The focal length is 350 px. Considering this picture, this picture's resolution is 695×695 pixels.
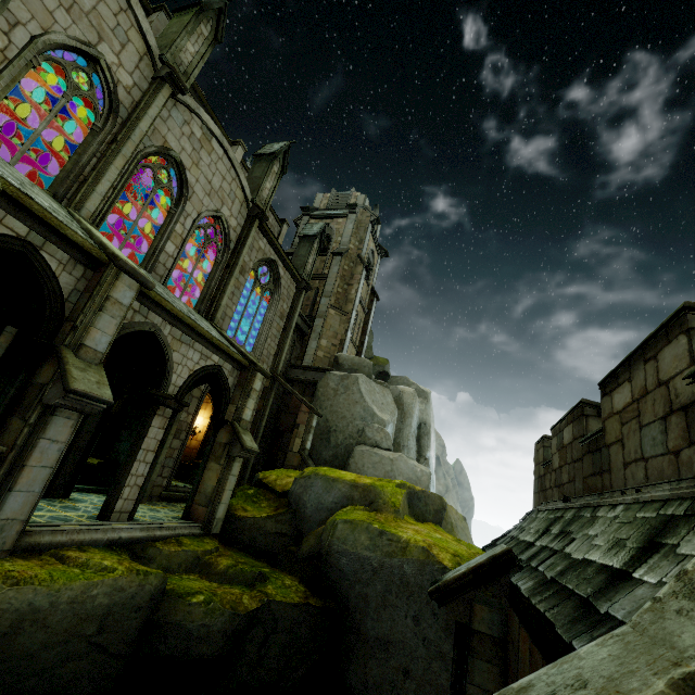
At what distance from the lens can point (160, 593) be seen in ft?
22.7

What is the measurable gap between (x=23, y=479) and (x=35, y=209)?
4805mm

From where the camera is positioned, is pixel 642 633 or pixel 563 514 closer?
pixel 642 633

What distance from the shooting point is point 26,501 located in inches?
239

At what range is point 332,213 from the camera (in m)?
28.2

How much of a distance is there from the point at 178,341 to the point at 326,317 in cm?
1451

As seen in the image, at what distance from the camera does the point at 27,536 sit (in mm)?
6324

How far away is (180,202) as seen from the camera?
1305 cm

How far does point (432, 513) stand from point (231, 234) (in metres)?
14.2

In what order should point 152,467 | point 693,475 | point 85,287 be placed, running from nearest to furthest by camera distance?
point 693,475 < point 85,287 < point 152,467

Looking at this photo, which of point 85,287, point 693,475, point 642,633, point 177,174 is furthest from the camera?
point 177,174

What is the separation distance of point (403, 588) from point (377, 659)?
169 centimetres

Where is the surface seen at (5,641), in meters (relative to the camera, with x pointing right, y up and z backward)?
(-4.93, -4.24, -5.02)

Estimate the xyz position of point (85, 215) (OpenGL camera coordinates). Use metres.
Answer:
(-7.15, 3.60, -9.48)

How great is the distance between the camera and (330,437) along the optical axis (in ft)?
62.7

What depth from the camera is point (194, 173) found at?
1350 cm

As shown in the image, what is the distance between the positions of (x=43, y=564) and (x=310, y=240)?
20.3 m

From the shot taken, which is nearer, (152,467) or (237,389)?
(152,467)

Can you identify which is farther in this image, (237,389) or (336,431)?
(336,431)

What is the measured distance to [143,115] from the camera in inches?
427

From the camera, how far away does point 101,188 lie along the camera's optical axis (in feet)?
32.2

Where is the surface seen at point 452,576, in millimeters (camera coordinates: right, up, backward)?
(1672, -3646, -5543)

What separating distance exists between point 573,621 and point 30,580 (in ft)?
24.0
